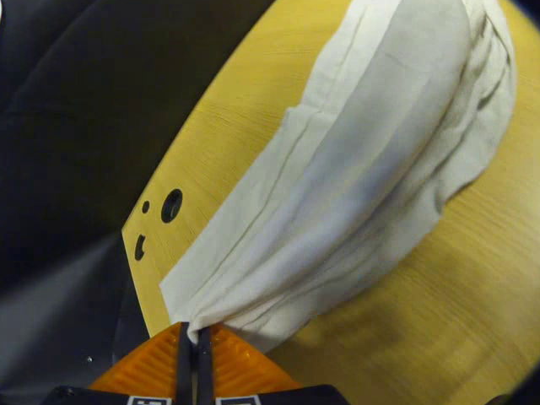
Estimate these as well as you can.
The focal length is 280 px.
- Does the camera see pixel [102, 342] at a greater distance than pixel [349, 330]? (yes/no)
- Yes.
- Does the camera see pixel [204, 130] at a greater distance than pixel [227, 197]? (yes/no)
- Yes.
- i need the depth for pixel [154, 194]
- Depth: 42.9 cm.
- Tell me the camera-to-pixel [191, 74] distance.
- Roughly 43.0 cm from the viewpoint.
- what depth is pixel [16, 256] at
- Maybe 31.6 cm.
